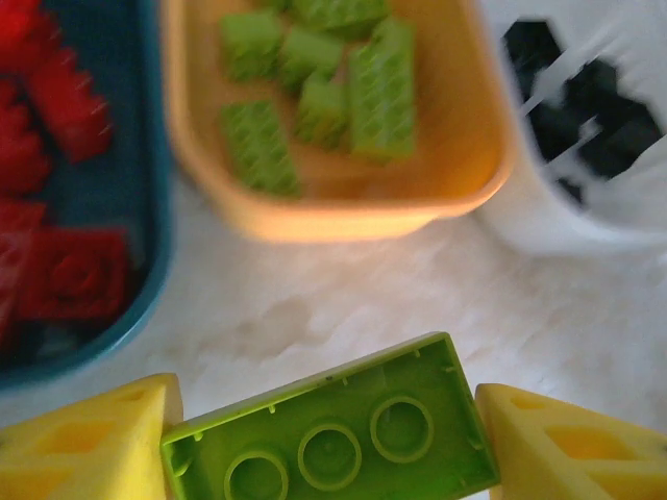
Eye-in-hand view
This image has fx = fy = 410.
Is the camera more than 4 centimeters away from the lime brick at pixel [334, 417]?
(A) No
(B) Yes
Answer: (B) Yes
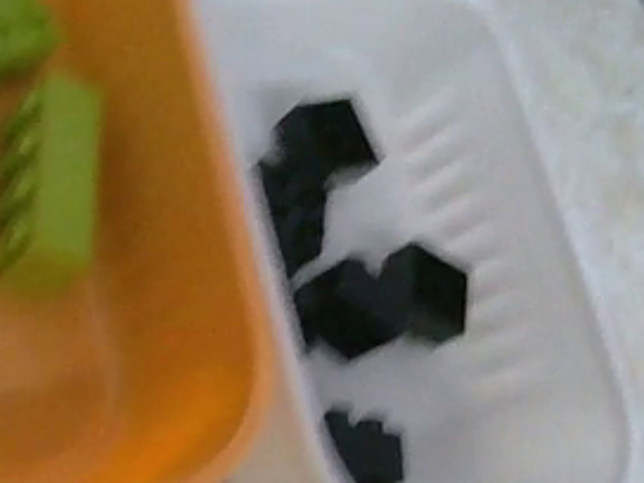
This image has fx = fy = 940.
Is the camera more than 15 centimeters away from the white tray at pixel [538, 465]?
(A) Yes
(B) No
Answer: (A) Yes
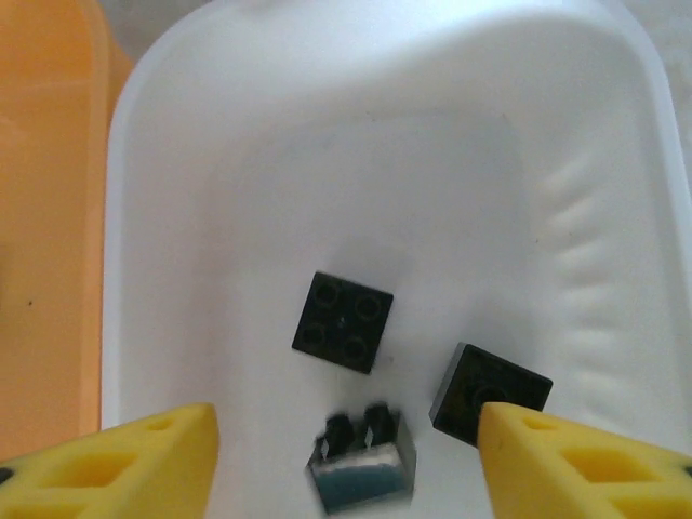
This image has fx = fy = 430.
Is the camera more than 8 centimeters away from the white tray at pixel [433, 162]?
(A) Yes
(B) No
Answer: (A) Yes
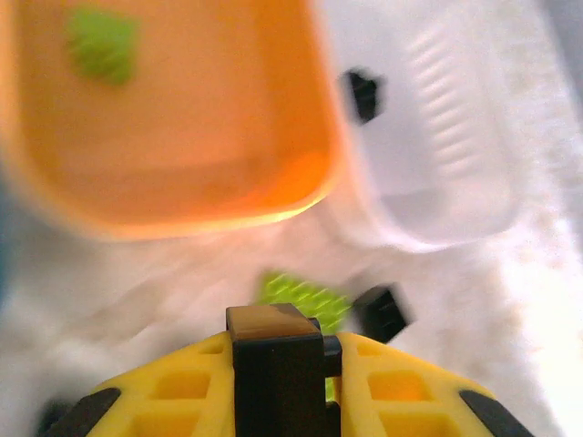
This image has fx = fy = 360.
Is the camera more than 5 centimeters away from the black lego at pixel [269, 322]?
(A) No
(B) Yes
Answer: (B) Yes
